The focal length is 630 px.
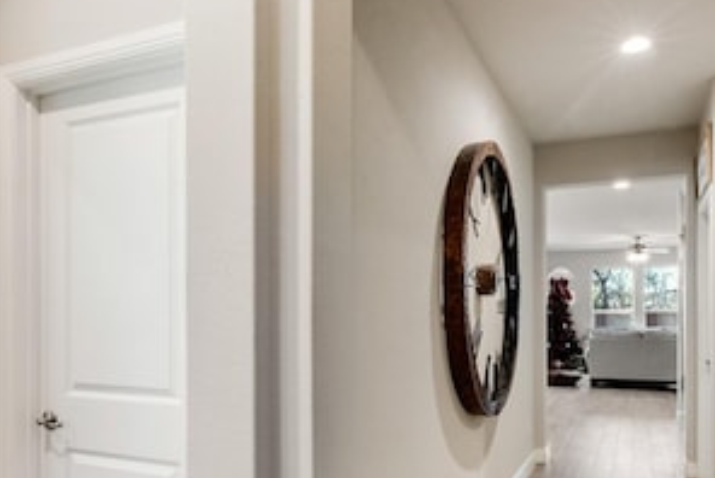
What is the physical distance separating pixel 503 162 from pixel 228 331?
258 cm

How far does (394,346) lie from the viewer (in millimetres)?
2163

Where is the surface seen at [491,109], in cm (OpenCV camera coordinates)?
(76, -70, 373)

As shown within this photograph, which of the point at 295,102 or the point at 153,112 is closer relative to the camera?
the point at 295,102

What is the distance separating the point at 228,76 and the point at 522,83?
2839mm

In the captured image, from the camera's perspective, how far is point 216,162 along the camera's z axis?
4.54 feet

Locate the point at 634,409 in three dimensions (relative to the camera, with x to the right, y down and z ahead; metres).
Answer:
(3.43, 2.15, 7.61)

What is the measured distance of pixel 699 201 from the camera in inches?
180

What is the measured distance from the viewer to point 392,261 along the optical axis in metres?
2.20

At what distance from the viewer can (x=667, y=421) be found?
22.3 ft

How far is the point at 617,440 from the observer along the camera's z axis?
573 cm

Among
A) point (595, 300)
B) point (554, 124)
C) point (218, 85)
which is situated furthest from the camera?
point (595, 300)

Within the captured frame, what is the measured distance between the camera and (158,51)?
1.86 metres

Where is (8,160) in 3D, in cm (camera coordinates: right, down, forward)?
(-110, -23, 201)

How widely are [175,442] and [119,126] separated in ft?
3.20

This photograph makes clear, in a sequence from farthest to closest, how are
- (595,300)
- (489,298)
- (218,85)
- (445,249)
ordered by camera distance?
(595,300)
(489,298)
(445,249)
(218,85)

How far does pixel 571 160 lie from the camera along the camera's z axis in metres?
5.09

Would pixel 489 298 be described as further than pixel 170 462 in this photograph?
Yes

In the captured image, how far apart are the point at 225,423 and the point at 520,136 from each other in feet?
12.3

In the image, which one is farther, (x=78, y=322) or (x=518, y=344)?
(x=518, y=344)

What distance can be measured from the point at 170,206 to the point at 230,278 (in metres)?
0.61

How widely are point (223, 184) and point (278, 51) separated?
0.32m

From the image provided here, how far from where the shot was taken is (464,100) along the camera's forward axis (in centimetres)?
318
